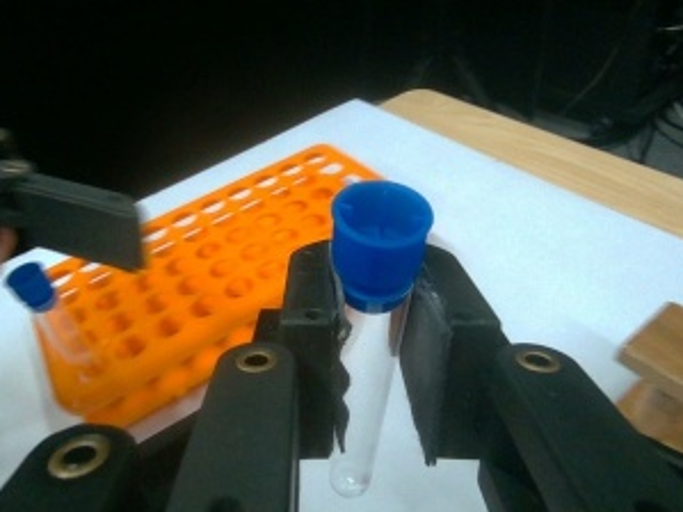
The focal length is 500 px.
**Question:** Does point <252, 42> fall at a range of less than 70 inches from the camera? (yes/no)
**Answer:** yes

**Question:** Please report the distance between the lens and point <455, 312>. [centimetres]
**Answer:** 7.4 centimetres

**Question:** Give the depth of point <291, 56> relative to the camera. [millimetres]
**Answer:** 1260 millimetres

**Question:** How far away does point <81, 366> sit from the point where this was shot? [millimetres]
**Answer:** 251 millimetres

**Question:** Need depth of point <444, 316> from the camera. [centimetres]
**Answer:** 7.3 centimetres

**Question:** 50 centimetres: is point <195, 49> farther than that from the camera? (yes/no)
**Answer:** yes

